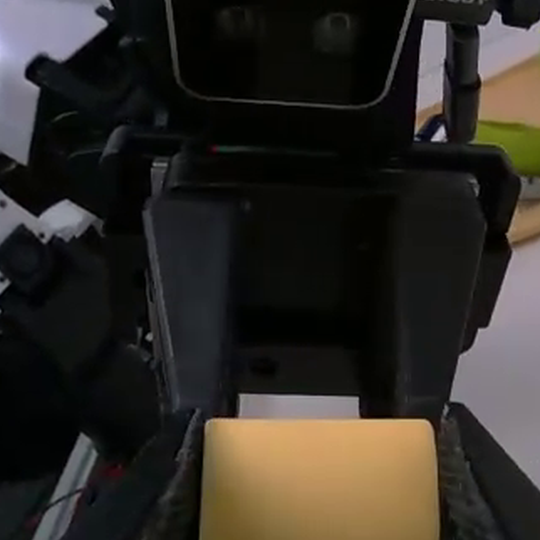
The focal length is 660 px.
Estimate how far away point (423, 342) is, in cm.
12.4
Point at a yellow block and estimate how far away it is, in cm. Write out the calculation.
Position in the image: (319, 508)
Edges: (202, 508), (438, 508)
Apparent size = 438 - 202 = 236 px
Real size ~ 3.0 cm
Depth = focal length * real size / apparent size = 660 * 3.0 / 236 = 8.4 cm
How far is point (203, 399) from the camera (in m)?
0.112
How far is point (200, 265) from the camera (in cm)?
12.7
